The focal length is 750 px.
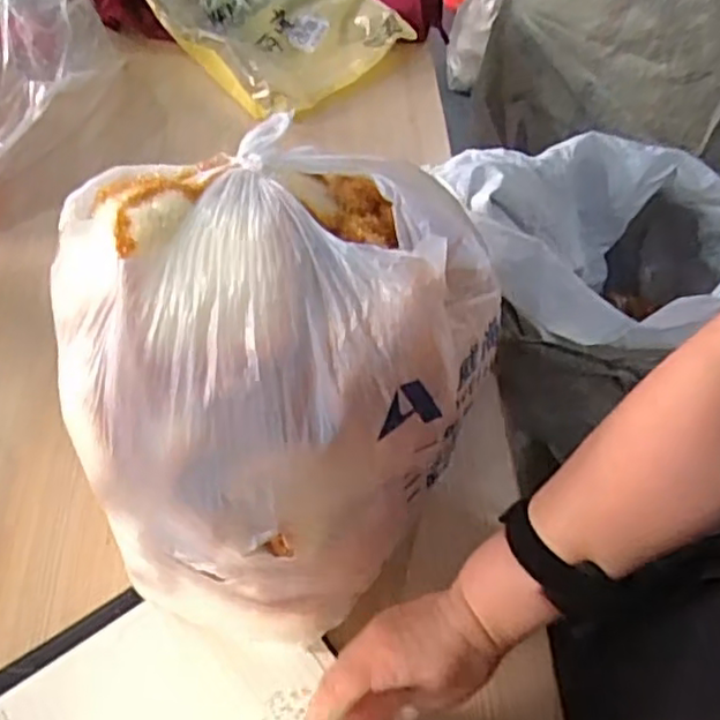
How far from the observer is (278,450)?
455 mm

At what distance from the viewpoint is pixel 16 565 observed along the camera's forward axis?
622 millimetres

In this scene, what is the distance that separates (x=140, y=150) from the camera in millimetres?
1070

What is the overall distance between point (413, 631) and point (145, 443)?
209 millimetres

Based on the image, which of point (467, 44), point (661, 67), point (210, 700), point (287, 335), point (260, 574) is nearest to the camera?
point (287, 335)

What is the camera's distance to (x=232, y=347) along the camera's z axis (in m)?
0.446

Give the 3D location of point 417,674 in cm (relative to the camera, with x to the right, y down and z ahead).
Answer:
(3.2, 19.0, 47.7)

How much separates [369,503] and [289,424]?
0.300 feet

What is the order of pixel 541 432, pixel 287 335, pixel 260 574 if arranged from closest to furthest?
pixel 287 335, pixel 260 574, pixel 541 432

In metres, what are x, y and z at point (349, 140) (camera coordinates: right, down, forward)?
(-0.020, -0.346, 1.154)

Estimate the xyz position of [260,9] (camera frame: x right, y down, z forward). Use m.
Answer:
(-0.162, -0.567, 1.161)

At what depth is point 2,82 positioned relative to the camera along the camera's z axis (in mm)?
902

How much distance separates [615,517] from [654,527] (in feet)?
0.064

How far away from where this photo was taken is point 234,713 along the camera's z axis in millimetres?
583

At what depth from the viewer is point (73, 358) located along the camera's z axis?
498 millimetres

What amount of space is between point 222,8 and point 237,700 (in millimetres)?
1007

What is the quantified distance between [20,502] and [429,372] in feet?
1.346

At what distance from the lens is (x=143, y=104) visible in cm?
106.8

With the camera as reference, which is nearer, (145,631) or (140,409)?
(140,409)

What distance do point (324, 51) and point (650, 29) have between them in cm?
56.8

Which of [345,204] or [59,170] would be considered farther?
[59,170]

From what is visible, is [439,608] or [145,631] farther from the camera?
[145,631]

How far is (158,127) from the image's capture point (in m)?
1.078
